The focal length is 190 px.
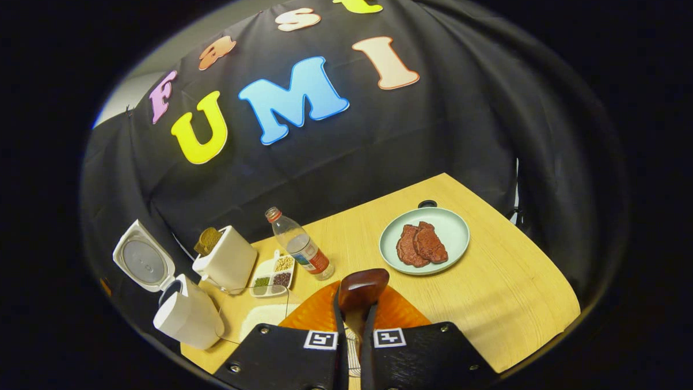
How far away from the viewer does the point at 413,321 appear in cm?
7.3

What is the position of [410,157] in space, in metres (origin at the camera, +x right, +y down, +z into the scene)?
(0.238, -0.162, 0.658)

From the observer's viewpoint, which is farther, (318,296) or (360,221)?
(360,221)

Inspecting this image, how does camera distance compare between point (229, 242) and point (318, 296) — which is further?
point (229, 242)

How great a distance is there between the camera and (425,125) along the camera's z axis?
23.73 inches

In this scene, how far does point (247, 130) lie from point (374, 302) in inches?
28.49

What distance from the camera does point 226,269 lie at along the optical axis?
16.03 inches

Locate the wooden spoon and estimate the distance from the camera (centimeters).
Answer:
(360, 288), 8.9 centimeters

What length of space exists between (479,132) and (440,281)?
63.1 cm

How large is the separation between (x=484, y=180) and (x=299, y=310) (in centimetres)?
80.8

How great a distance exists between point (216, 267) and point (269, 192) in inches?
15.61

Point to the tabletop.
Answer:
(501,303)

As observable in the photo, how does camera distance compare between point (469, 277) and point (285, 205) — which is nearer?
point (469, 277)

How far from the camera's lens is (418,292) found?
0.266 meters

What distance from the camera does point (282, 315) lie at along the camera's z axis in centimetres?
29.5

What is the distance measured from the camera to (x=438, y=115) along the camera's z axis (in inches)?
22.92

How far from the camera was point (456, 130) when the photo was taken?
571mm

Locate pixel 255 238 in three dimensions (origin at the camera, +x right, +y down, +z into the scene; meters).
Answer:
(-0.431, 0.229, 0.783)

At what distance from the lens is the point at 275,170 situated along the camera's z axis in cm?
66.2
